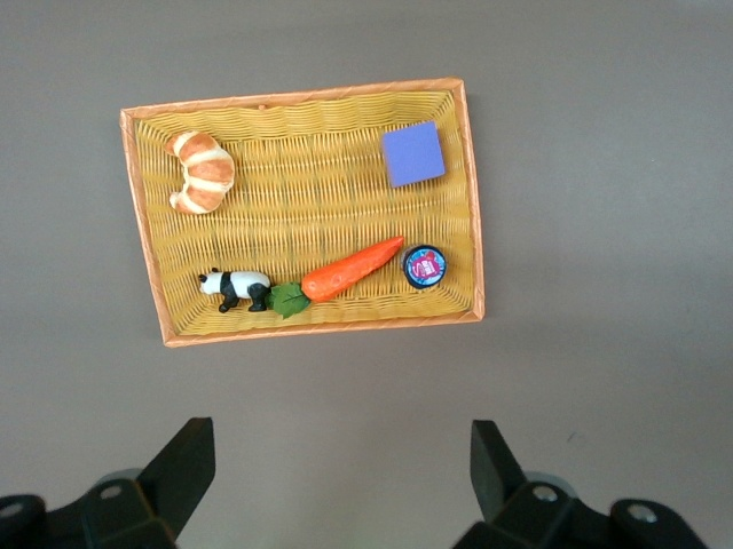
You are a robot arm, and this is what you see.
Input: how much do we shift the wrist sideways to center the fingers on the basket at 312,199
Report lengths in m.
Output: Left by 0.065 m
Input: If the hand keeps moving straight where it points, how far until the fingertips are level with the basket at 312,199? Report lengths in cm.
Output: 41.9 cm
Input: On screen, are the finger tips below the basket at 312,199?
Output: Yes
